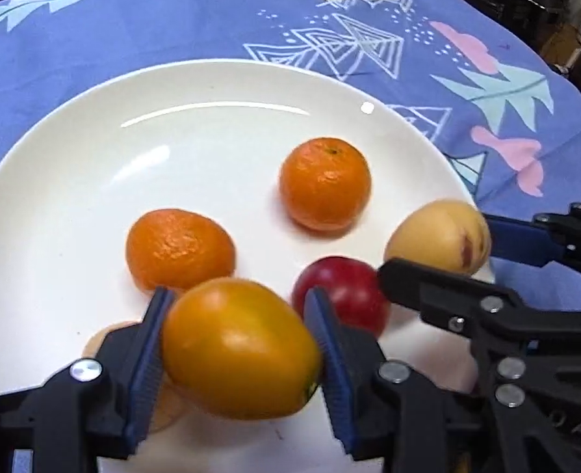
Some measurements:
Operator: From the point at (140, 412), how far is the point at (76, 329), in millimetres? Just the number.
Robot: 105
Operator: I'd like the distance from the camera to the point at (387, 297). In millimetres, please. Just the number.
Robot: 147
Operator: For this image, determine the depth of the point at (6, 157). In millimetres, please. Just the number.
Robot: 170
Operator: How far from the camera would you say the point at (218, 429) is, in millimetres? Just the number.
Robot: 145
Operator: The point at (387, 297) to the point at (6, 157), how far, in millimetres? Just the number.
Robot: 198
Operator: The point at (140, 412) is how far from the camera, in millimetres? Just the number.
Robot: 75
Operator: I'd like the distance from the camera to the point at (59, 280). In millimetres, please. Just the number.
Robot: 169
